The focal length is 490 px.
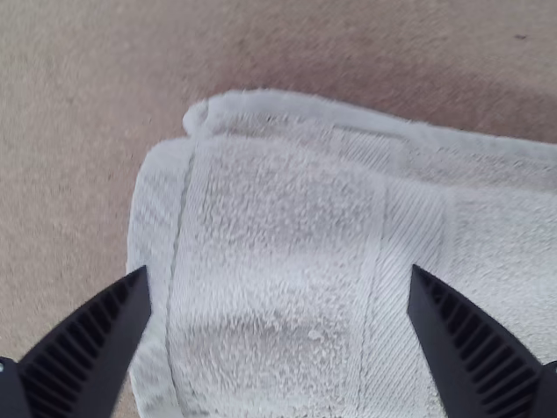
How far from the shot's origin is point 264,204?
0.17 metres

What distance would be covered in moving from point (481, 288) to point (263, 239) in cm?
8.7

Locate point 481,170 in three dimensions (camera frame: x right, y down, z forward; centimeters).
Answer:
(8.1, -1.6, 17.9)

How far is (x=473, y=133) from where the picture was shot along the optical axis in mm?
180

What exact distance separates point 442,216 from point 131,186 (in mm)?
119

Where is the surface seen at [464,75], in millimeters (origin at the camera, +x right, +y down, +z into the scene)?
(77, -56, 181)

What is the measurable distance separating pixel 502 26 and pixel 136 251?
0.18 metres

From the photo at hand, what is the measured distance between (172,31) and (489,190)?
14.4 cm

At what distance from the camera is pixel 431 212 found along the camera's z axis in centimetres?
17.7

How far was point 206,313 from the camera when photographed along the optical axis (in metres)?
0.17

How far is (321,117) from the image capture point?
0.595ft

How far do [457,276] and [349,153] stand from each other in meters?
0.06

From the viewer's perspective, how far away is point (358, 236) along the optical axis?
17.7 centimetres

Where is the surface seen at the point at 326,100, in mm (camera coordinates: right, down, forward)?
(18, -42, 181)

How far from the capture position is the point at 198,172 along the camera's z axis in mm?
175

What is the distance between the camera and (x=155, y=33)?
18.2cm

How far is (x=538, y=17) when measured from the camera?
183 mm

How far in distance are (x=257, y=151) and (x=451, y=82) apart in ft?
0.28
